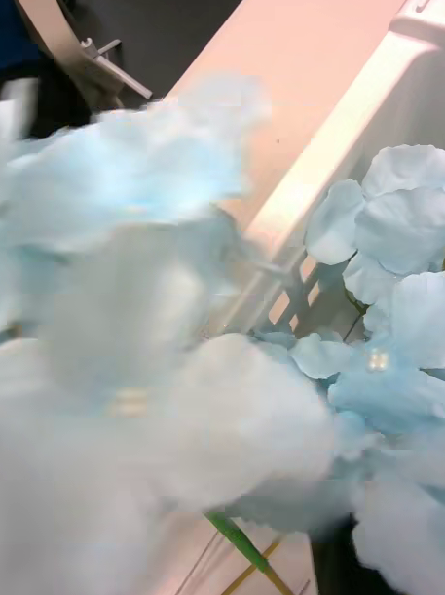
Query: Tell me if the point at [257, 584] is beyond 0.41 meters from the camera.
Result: no
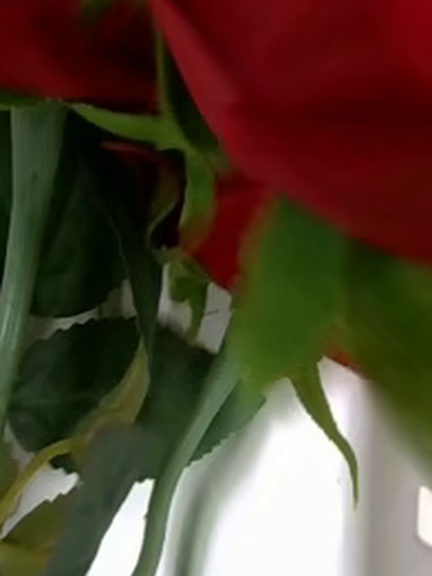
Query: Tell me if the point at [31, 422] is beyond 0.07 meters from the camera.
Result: yes
